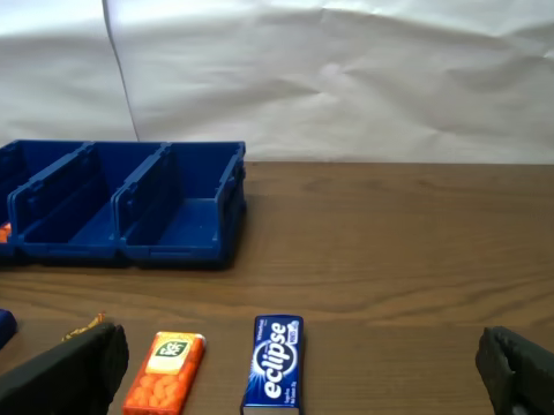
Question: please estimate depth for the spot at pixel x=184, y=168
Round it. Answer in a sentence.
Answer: The spot at pixel x=184, y=168 has a depth from the camera of 48 cm.

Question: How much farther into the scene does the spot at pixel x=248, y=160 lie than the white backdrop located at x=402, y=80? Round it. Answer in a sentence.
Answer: The spot at pixel x=248, y=160 sits deeper in the scene than the white backdrop located at x=402, y=80, by 9 cm.

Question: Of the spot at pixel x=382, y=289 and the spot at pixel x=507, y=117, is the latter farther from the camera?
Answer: Yep

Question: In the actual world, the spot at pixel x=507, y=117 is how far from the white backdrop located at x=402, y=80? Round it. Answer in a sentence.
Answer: Going straight from the spot at pixel x=507, y=117 to the white backdrop located at x=402, y=80 covers 17 cm.

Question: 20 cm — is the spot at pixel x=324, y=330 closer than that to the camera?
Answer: Nope

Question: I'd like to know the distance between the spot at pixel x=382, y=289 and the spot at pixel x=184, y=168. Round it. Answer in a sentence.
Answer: The real-world distance between the spot at pixel x=382, y=289 and the spot at pixel x=184, y=168 is approximately 28 cm.

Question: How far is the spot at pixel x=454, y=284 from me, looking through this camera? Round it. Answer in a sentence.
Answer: From the lens, the spot at pixel x=454, y=284 is about 35 cm away.

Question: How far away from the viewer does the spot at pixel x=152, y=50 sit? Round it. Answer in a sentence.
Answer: The image puts the spot at pixel x=152, y=50 at a depth of 53 cm.

